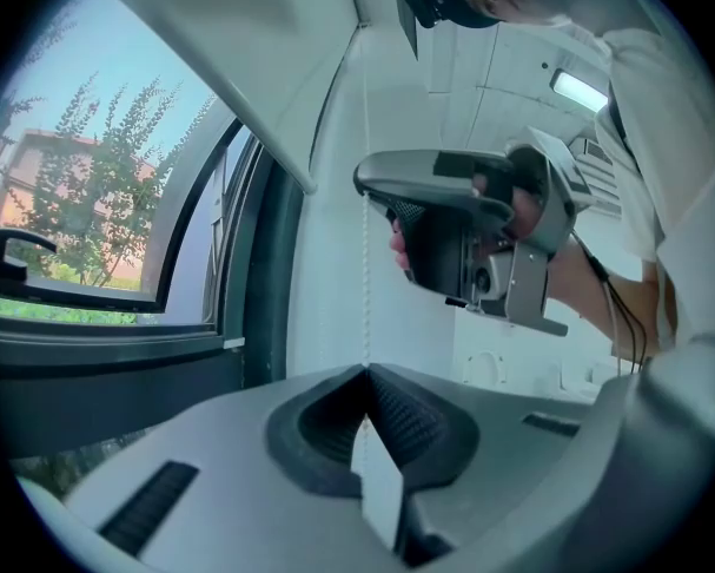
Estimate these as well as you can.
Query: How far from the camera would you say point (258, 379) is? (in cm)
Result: 22.2 centimetres
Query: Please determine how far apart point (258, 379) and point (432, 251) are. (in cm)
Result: 27.3 centimetres
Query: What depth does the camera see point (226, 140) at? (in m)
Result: 0.265 metres
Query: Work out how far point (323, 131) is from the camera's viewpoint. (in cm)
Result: 29.0 centimetres
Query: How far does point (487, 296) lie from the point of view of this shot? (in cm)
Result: 10.0 centimetres
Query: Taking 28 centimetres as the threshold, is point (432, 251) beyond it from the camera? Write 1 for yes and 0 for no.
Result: 0
